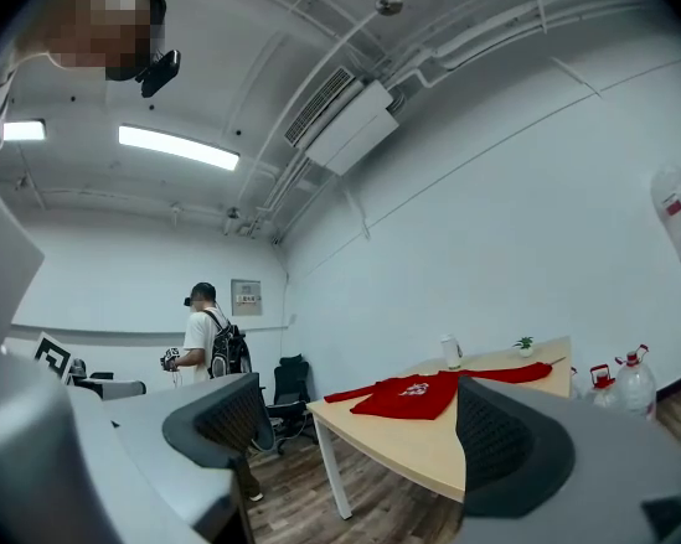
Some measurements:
lens-to-point at 264,386 distance: 7.3 ft
camera depth of the point at 520,341: 2.0 ft
the point at 387,211–the point at 334,197 distance: 3.1 ft
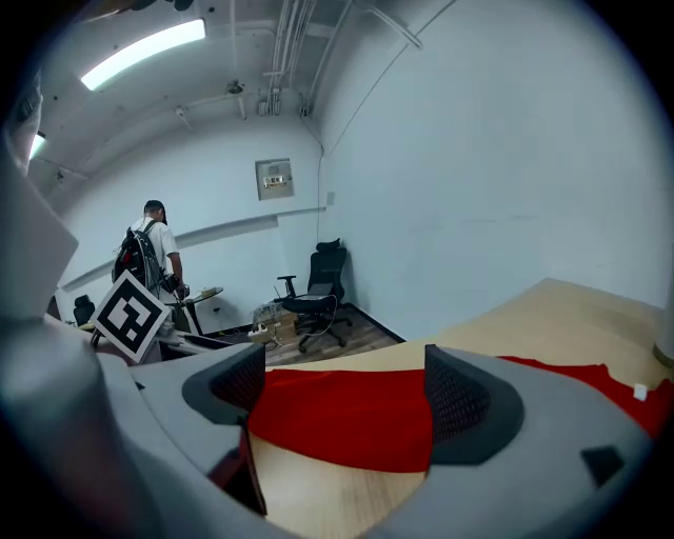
lens-to-point at 261,260 distance: 6.3 ft
camera depth of the point at 285,171: 6.0 ft
the point at 435,316–the point at 330,394 distance: 3.1 ft
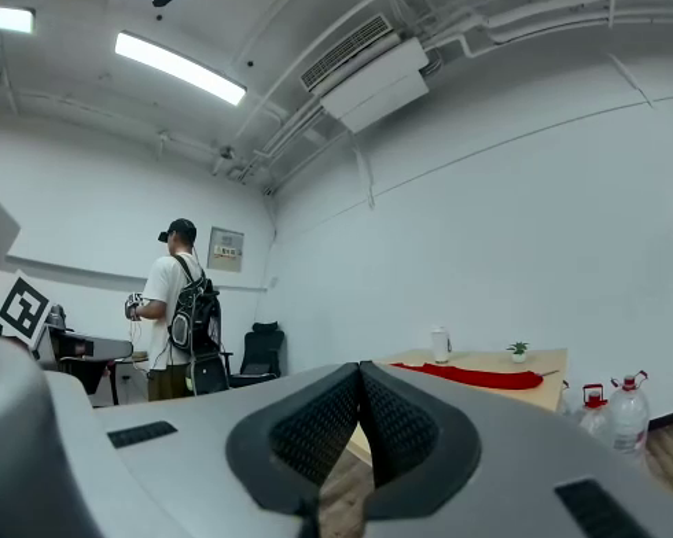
lens-to-point at 390,320 distance: 5.3 ft
camera depth of the point at 502,122: 3.5 ft
the point at 337,223–the point at 525,327 distance: 6.2 ft
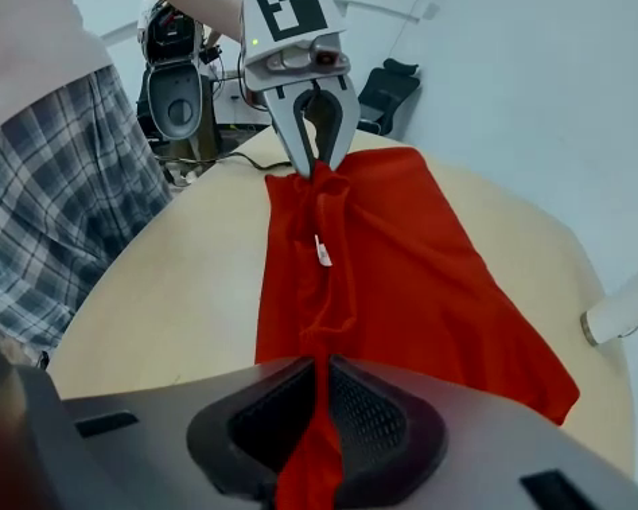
lens-to-point at 382,226 distance: 0.7 ft
camera depth of the point at 391,77: 4.7 ft
the point at 382,226–the point at 263,164 distance: 0.7 ft
